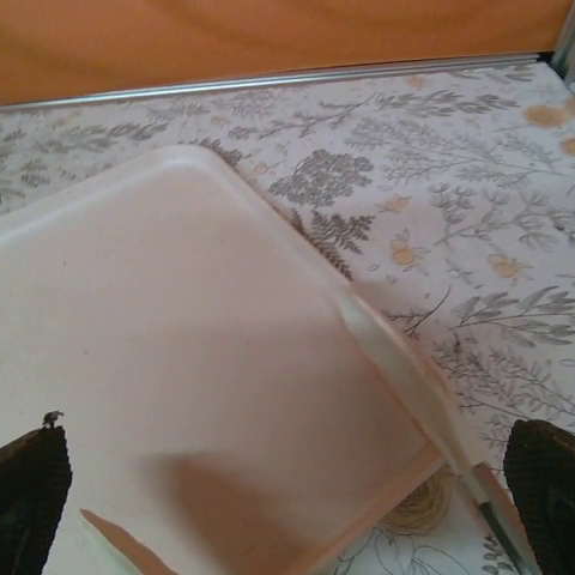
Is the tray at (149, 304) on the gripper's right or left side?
left

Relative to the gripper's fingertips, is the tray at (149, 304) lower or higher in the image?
higher

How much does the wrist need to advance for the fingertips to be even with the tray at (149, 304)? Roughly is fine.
approximately 16 centimetres

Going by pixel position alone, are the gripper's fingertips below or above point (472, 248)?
below

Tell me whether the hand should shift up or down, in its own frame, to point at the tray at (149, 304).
down

